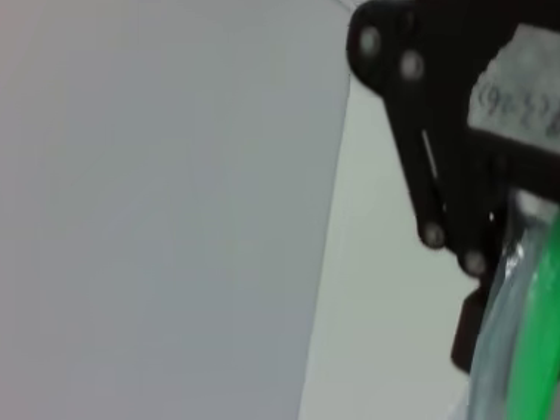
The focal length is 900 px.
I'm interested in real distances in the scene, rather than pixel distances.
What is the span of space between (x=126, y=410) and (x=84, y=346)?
35 mm

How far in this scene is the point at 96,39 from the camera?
46.4cm

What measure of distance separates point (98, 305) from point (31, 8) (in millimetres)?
153

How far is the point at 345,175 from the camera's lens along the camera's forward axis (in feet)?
1.765

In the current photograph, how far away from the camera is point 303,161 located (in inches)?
20.78

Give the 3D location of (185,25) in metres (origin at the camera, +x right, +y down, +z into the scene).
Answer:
(-0.053, -0.103, 0.505)

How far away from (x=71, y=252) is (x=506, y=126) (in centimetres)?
33.0

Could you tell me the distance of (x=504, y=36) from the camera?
10.6cm

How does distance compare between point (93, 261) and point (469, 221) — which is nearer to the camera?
point (469, 221)

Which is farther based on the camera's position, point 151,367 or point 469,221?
point 151,367

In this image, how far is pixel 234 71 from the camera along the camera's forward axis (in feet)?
1.699

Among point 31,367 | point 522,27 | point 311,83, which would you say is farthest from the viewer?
point 311,83

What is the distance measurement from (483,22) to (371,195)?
38.8 cm

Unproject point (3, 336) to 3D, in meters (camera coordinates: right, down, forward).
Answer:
(-0.118, 0.054, 0.380)

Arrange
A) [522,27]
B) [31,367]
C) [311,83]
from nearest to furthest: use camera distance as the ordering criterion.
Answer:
[522,27]
[31,367]
[311,83]

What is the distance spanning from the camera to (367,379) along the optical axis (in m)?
0.423

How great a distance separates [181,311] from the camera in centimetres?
44.2

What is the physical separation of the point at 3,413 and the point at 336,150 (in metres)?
0.261

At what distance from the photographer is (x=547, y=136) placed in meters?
0.106

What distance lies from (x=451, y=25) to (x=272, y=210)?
0.392 m

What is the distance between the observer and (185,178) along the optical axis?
0.470 meters

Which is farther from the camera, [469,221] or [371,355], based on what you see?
[371,355]

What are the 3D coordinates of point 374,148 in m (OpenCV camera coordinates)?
(0.054, -0.035, 0.517)
